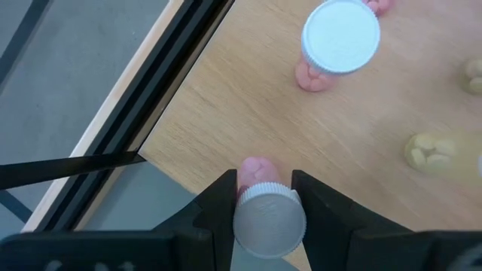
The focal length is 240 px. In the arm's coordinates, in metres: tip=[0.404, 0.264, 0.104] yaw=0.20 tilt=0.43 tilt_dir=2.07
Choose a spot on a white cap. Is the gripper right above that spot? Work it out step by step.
White cap: pixel (269, 217)
Going straight down, the gripper lands at: (265, 180)
Offset right in the image ≈ 0.003 m
Offset up in the image ≈ -0.009 m
Image right, in the arm's axes = (cos(yaw), sin(yaw)) = (cos(0.20), sin(0.20)) = (0.980, 0.199)
Image up, in the arm's axes = (-sin(yaw), cos(yaw)) = (-0.199, 0.980)
Move = offset right × image right + offset up × image up = 0.003 × (0.980, 0.199) + (-0.009) × (-0.199, 0.980) = (0.005, -0.008) m
New position = tip + move = (0.404, 0.264) + (0.005, -0.008) = (0.409, 0.256) m
Distance to move = √(0.005² + (-0.008)²) = 0.009 m
Lined up (within 0.02 m)? 0.009 < 0.02, so yes
